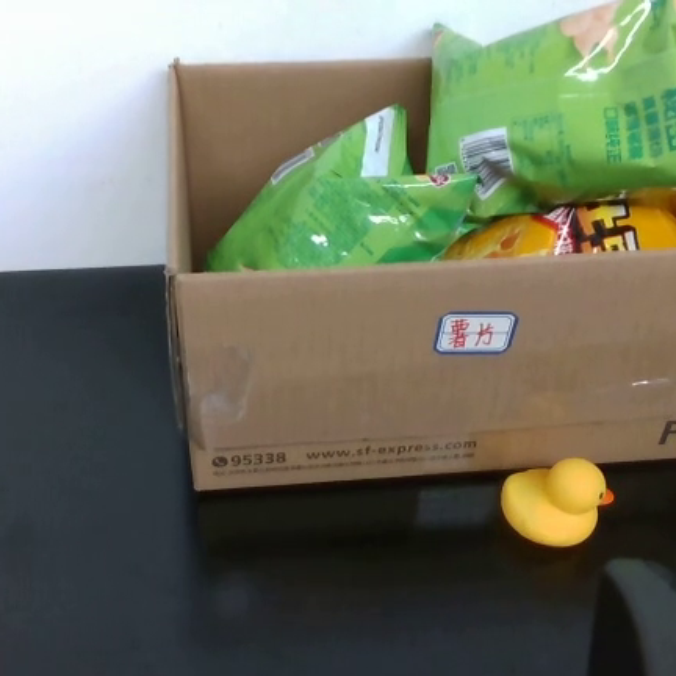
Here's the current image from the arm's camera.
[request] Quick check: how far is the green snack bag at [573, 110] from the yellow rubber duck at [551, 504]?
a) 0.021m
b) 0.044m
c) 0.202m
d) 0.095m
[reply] c
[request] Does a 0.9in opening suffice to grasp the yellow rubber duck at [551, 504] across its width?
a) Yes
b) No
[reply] b
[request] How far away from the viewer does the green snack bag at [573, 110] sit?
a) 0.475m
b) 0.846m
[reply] a
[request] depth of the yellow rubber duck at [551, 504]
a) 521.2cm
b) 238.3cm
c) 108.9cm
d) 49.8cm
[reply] d
